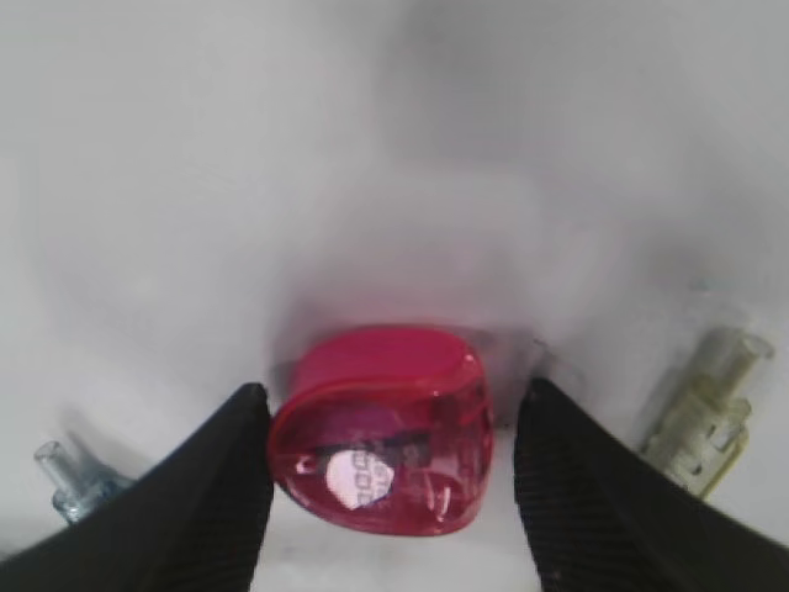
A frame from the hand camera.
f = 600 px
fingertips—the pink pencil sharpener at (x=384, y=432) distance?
14 mm

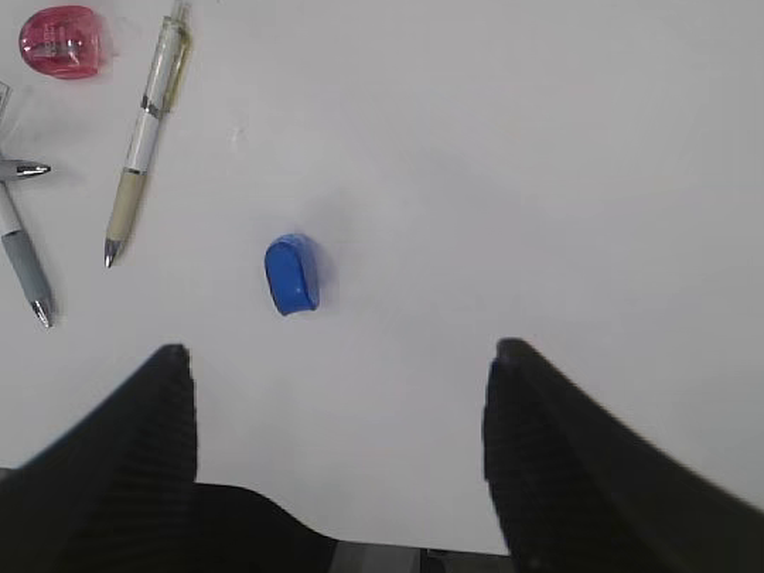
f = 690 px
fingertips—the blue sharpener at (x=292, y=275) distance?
216 mm

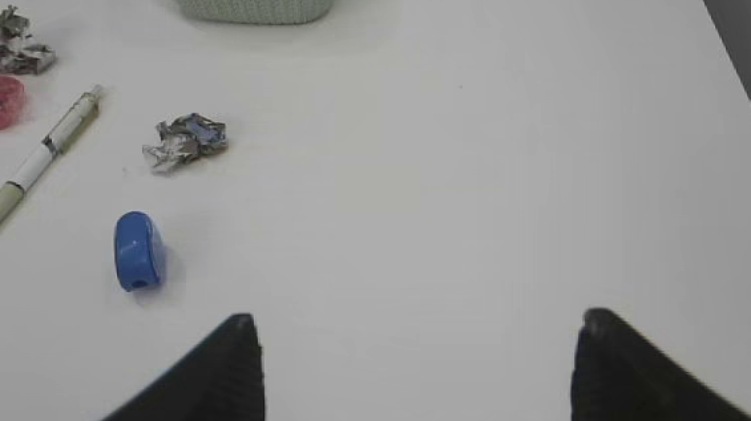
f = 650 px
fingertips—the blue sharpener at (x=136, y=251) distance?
273 mm

